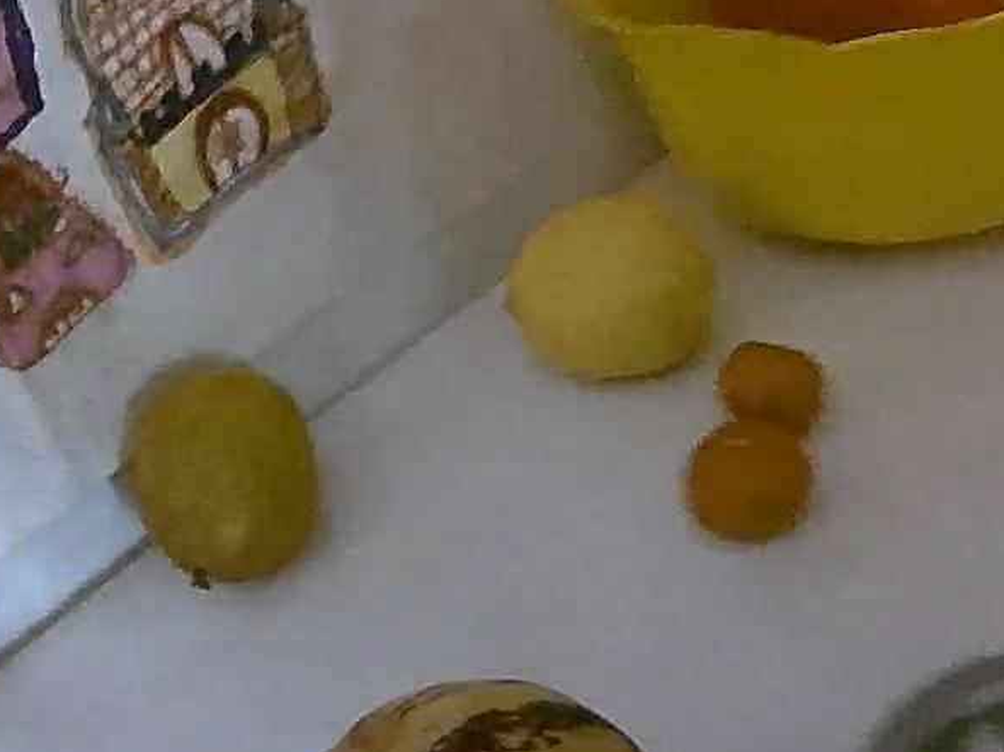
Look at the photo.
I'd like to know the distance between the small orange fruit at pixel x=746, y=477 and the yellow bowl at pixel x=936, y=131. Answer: 12.4 centimetres.
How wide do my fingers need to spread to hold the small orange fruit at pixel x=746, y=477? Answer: 3.2 centimetres.
